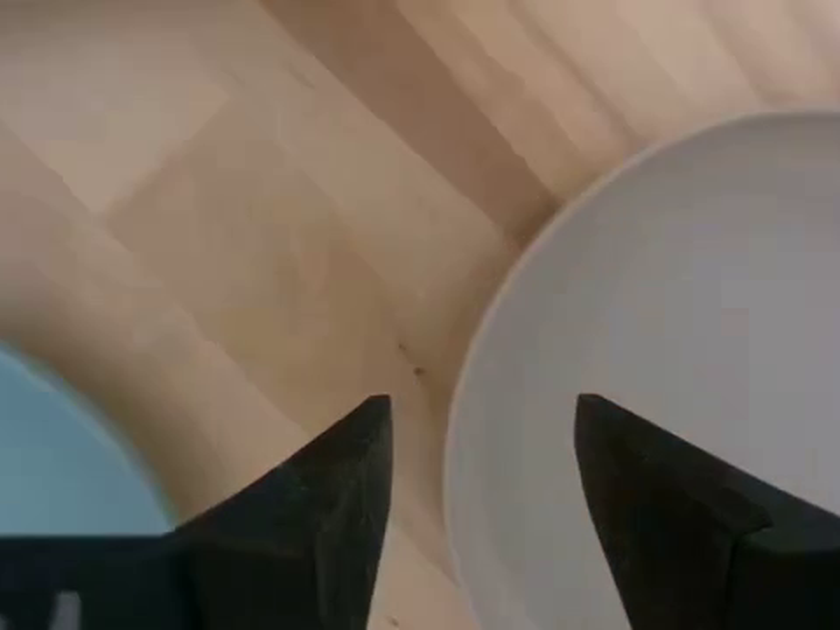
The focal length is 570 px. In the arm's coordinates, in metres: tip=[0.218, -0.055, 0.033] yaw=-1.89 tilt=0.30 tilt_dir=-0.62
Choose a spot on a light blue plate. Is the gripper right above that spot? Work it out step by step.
Light blue plate: pixel (7, 462)
Spot straight below the gripper: (462, 372)
Gap right in the image: about -0.118 m
Gap up in the image: about -0.022 m
Image right, in the arm's axes = (cos(yaw), sin(yaw)) = (cos(-1.89), sin(-1.89)) = (-0.314, -0.949)
Image up, in the arm's axes = (-sin(yaw), cos(yaw)) = (0.949, -0.314)
Move = gap right * image right + gap up * image up = -0.118 * (-0.314, -0.949) + (-0.022) * (0.949, -0.314) = (0.016, 0.119) m
Goal = tip + move = (0.218, -0.055) + (0.016, 0.119) = (0.234, 0.064) m
Length of the move = sqrt(0.016^2 + 0.119^2) = 0.120 m
Lined up (within 0.02 m)? 0.120 >= 0.02, so no
